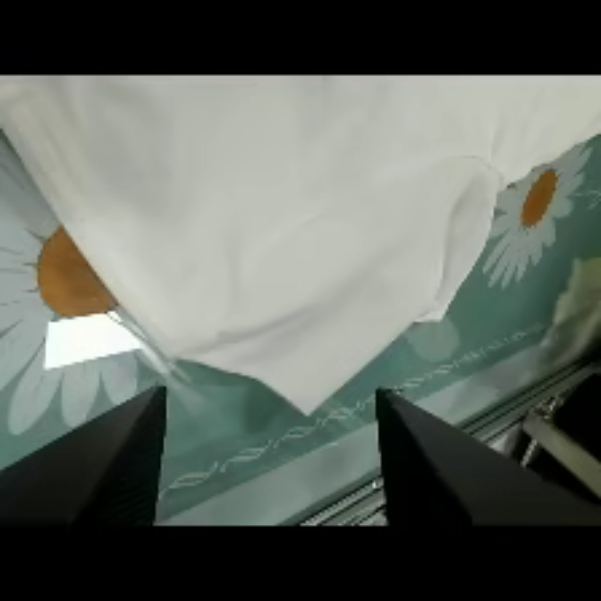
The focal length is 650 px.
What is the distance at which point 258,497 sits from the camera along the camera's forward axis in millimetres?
335

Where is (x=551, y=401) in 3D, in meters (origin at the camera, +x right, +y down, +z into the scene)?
(0.250, 0.083, 0.594)

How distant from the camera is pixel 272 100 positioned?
0.733 ft

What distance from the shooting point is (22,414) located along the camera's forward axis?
20.8 cm

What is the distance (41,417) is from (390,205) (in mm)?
171

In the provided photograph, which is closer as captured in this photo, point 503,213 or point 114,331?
point 114,331

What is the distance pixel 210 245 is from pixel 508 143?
19.4 centimetres

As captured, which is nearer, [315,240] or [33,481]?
[33,481]

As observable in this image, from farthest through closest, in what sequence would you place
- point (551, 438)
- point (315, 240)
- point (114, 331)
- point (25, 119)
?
point (551, 438) → point (315, 240) → point (114, 331) → point (25, 119)

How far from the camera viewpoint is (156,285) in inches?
8.79

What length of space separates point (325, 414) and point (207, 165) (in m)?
0.17

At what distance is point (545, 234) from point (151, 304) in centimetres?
32.3

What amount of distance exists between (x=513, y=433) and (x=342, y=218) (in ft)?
1.24

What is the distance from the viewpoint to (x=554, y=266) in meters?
0.48

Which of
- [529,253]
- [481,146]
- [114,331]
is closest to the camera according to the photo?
[114,331]

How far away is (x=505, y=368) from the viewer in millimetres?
507

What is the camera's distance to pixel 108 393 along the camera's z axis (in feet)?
0.76

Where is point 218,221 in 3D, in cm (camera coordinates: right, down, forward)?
(-2.2, -3.2, 23.0)

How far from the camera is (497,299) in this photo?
0.44 metres

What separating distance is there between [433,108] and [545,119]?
0.354ft

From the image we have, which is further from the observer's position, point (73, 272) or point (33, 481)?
point (73, 272)

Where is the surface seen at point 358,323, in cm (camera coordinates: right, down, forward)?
(3.7, 0.6, 30.6)

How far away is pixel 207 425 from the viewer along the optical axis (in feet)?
0.91
